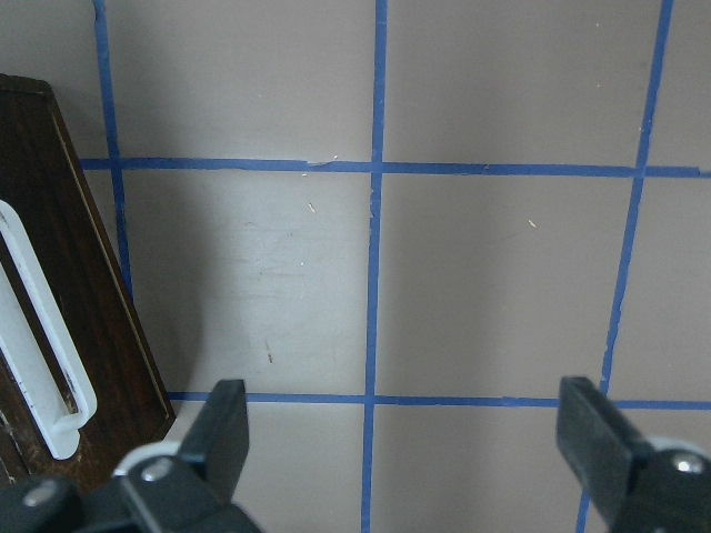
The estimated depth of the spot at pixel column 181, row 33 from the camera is 43.9 cm.
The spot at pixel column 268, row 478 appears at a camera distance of 56.1 cm.
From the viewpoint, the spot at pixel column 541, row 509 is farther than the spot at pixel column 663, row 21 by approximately 13.7 cm.
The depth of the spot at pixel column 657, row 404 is 53.1 cm.
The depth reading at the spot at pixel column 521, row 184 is 47.1 cm.
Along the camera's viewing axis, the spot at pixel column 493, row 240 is 48.6 cm out.
